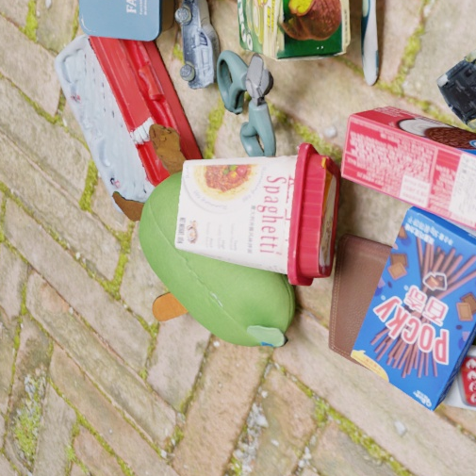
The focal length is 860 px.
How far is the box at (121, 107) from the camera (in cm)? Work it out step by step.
Endpoints: (78, 35), (147, 198)
Real size: about 19.4 cm
Apparent size = sqrt((147 - 78)^2 + (198 - 35)^2) = 177 px
Depth = focal length * real size / apparent size = 860 * 19.4 / 177 = 94.3 cm
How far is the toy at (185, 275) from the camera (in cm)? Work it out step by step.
Endpoints: (149, 134), (291, 322)
Real size: about 23.5 cm
Apparent size = sqrt((291 - 149)^2 + (322 - 134)^2) = 236 px
Depth = focal length * real size / apparent size = 860 * 23.5 / 236 = 85.6 cm
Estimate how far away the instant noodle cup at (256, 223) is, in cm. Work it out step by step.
Endpoints: (177, 212), (338, 212)
Real size: about 13.8 cm
Apparent size = 338 - 177 = 161 px
Depth = focal length * real size / apparent size = 860 * 13.8 / 161 = 73.7 cm
